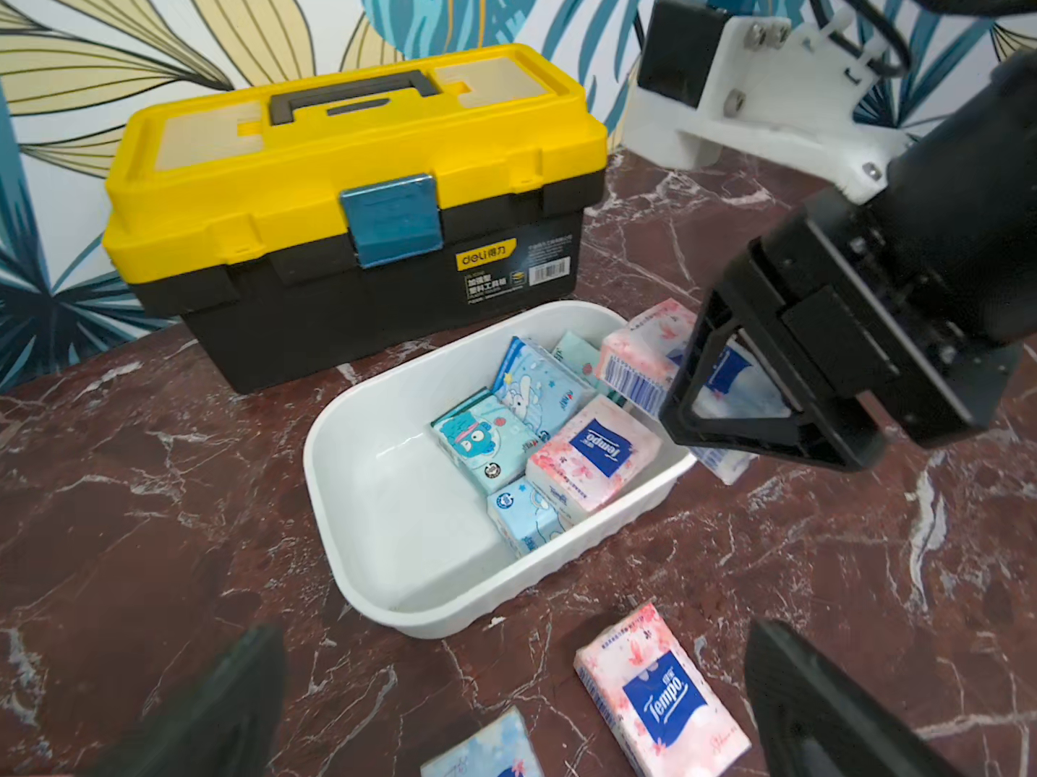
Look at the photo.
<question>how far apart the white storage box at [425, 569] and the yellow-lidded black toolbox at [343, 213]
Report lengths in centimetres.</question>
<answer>approx 23.2 centimetres</answer>
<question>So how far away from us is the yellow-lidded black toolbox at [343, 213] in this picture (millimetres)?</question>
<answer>Roughly 338 millimetres.</answer>
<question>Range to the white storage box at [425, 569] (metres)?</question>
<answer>It's 0.319 metres away.</answer>
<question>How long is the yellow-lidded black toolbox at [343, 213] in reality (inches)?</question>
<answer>Somewhere around 13.6 inches.</answer>
